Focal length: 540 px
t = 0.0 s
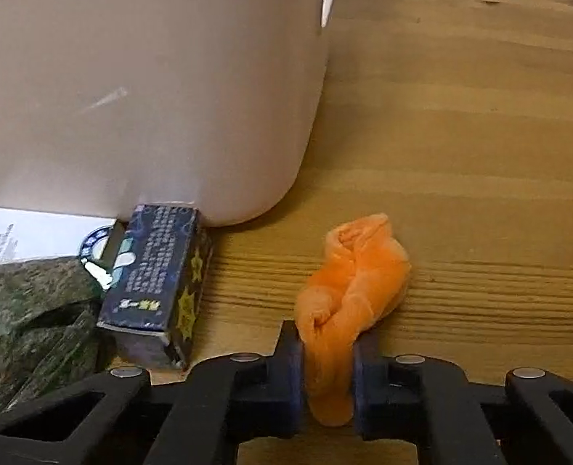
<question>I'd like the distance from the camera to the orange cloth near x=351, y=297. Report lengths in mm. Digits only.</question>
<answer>140</answer>
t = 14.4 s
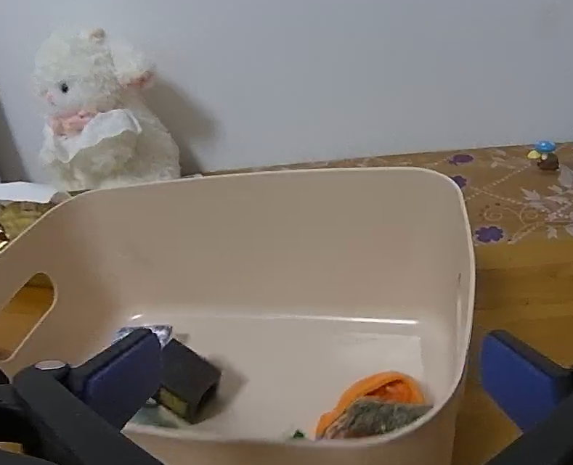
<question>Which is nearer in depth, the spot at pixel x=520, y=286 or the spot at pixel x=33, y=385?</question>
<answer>spot at pixel x=33, y=385</answer>
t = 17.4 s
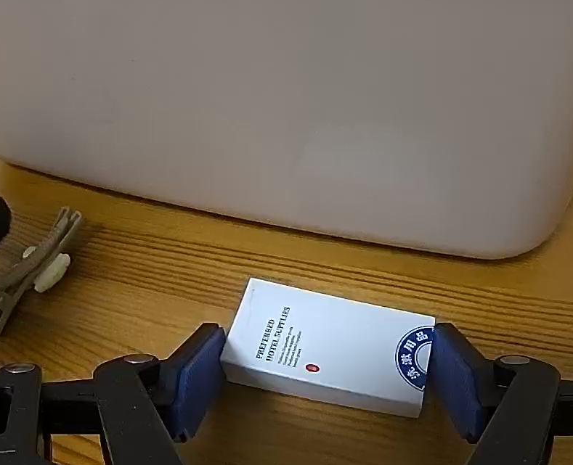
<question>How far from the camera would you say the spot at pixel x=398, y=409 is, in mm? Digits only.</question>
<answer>141</answer>
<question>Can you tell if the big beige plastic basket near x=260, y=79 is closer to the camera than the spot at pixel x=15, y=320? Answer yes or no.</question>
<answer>Yes</answer>
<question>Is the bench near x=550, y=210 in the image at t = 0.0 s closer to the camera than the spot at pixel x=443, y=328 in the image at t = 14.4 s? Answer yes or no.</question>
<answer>Yes</answer>
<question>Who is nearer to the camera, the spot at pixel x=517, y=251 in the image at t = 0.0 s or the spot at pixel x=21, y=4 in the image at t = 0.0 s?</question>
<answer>spot at pixel x=21, y=4 in the image at t = 0.0 s</answer>
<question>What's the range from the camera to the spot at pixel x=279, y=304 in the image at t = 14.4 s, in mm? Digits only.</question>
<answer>408</answer>
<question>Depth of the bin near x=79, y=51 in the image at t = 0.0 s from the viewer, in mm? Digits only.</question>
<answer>138</answer>
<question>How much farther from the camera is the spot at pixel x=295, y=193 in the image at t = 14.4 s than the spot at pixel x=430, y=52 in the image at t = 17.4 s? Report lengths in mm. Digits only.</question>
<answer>236</answer>
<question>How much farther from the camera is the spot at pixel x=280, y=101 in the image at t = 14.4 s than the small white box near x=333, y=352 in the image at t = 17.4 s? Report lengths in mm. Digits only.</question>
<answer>480</answer>
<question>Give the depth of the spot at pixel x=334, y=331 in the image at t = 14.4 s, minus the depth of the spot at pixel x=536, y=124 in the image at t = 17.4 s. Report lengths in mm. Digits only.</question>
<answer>254</answer>
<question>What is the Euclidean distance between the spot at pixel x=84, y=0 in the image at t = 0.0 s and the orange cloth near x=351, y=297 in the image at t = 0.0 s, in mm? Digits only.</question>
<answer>104</answer>
